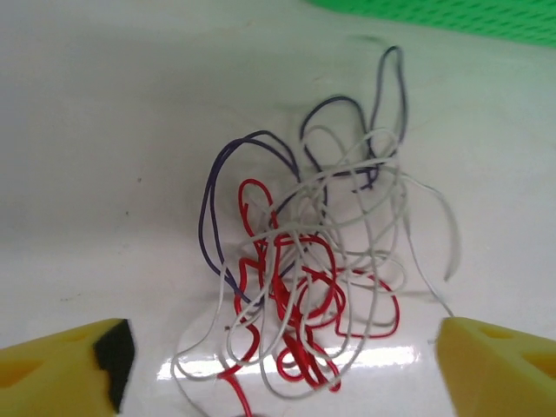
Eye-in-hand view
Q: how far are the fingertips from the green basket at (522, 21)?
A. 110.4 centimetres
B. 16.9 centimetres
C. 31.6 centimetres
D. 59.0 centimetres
B
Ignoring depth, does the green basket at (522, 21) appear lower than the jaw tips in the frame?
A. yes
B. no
B
